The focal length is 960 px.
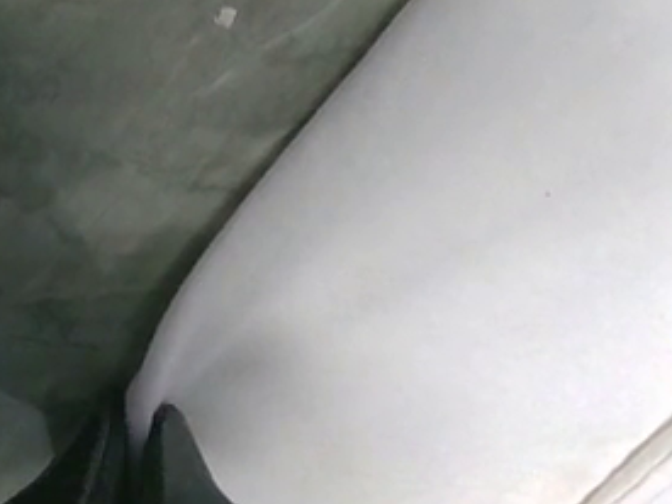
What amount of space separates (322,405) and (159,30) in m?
0.078

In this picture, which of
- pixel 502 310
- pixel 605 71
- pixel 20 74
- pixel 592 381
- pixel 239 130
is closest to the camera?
pixel 20 74

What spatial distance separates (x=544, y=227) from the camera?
16.6 cm

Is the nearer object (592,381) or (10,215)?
(10,215)

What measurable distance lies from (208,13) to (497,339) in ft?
0.303

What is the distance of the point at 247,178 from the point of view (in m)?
0.131

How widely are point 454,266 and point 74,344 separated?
6.3cm

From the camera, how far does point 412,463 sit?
0.192 metres

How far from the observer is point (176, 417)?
0.133 meters

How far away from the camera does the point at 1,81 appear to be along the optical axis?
0.101 metres

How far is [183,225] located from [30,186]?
0.079 ft

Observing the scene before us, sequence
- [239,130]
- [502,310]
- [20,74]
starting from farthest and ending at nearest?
[502,310] → [239,130] → [20,74]

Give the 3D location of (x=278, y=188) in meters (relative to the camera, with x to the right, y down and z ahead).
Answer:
(-0.008, -0.009, 0.132)

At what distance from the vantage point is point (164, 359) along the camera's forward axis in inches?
5.49

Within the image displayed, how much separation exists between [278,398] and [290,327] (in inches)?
0.61

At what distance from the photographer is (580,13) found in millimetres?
141

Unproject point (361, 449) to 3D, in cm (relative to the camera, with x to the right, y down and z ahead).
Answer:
(0.4, 3.7, 17.9)

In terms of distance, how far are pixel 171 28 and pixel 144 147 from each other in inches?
0.63

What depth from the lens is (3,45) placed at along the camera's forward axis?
0.099 meters

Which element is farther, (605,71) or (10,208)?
(605,71)

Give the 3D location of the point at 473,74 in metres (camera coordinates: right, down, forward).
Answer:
(0.018, -0.024, 0.137)

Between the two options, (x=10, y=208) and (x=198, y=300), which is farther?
(x=198, y=300)

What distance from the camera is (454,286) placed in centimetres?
16.3
